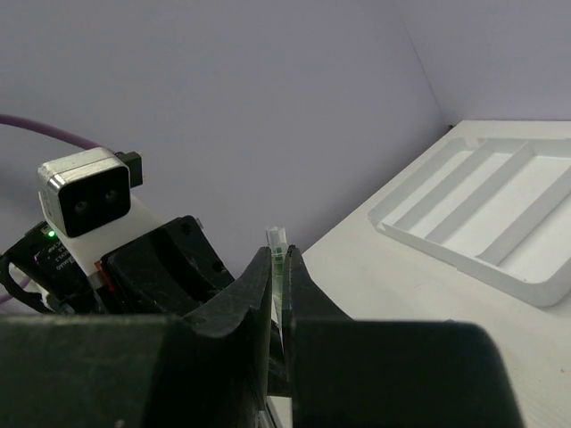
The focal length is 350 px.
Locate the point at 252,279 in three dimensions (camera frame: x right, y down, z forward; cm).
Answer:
(-1.2, 2.0, 10.5)

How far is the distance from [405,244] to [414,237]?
0.152ft

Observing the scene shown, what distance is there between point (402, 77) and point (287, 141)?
32.5cm

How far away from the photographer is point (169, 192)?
27.22 inches

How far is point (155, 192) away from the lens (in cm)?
68.1

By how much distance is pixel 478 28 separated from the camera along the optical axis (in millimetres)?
644

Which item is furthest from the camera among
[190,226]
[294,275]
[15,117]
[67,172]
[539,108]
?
[539,108]

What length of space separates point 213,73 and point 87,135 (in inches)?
10.02

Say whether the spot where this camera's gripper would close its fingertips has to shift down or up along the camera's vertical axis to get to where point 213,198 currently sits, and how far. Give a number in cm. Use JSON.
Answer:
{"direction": "up", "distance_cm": 4.6}

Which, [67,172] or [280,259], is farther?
[67,172]

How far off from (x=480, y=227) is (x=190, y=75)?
1.875 feet

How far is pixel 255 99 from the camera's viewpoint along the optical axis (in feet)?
2.33

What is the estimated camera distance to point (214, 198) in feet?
2.38

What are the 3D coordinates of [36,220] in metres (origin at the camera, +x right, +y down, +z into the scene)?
(-0.460, 0.016, 0.619)

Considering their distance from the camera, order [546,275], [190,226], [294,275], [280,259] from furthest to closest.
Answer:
[546,275] > [190,226] > [280,259] > [294,275]

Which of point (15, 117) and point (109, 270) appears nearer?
point (109, 270)

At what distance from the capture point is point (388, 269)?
0.58 m

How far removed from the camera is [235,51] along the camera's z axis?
0.68 metres

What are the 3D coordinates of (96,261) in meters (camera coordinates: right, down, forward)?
(-0.114, 0.029, 0.202)

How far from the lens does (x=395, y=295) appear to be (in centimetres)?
53.3

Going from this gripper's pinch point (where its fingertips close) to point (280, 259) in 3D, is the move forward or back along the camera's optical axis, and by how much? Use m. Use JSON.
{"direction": "back", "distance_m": 0.020}

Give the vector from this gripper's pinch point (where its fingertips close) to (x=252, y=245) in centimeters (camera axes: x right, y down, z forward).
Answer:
(-8.4, 5.7, 63.2)

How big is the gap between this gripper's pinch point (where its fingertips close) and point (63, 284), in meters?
0.19

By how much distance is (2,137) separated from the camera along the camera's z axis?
1.885ft

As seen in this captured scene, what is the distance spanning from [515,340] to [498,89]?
532 millimetres

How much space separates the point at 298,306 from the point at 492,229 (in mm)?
525

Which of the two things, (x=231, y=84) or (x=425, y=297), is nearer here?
(x=425, y=297)
